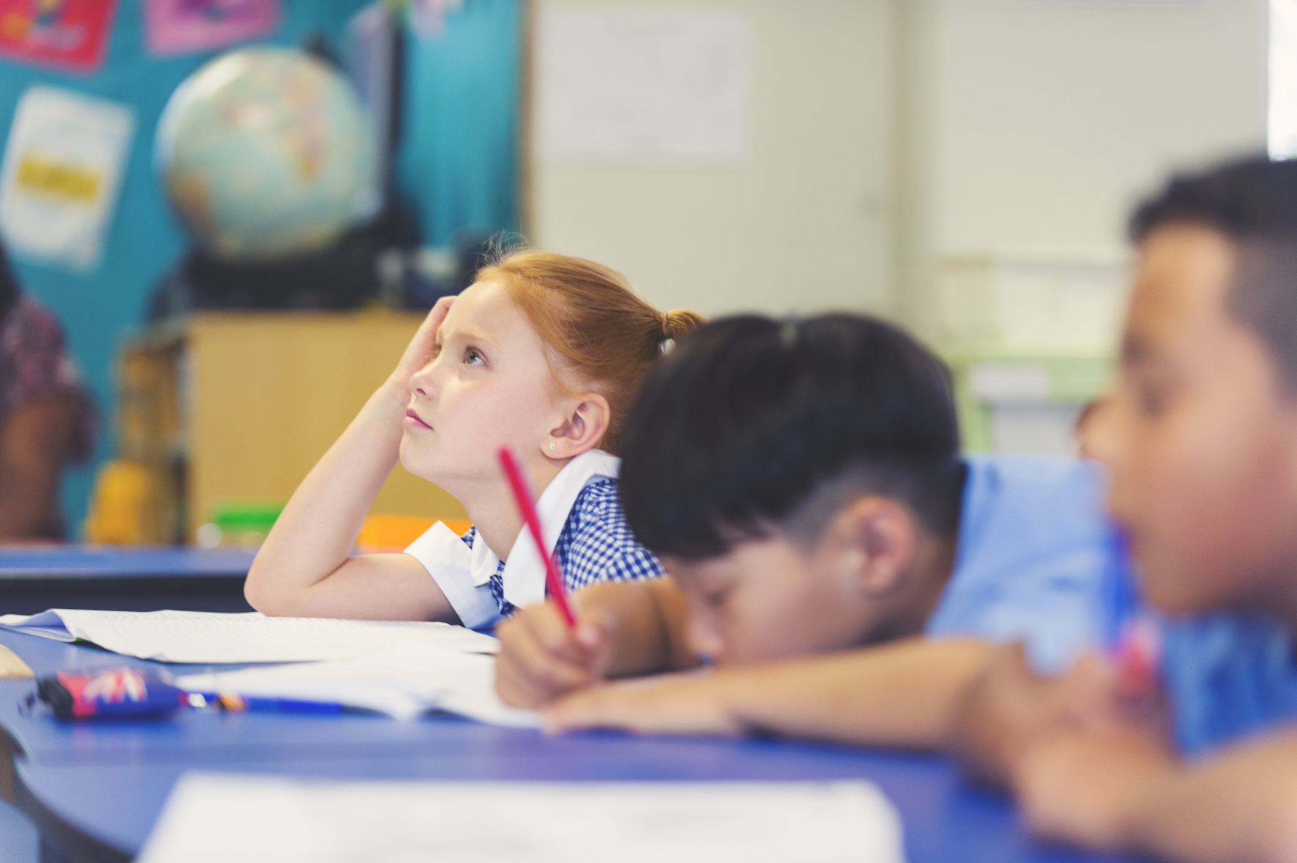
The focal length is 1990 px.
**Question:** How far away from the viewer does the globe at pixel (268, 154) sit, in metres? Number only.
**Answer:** 3.09

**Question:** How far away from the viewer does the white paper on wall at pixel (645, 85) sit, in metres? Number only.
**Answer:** 3.90

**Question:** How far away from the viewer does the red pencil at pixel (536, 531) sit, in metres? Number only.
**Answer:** 1.39

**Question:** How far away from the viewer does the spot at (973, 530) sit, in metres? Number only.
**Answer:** 1.37

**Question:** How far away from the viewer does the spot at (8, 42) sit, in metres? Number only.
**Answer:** 3.99

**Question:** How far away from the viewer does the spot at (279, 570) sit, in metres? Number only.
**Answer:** 1.78

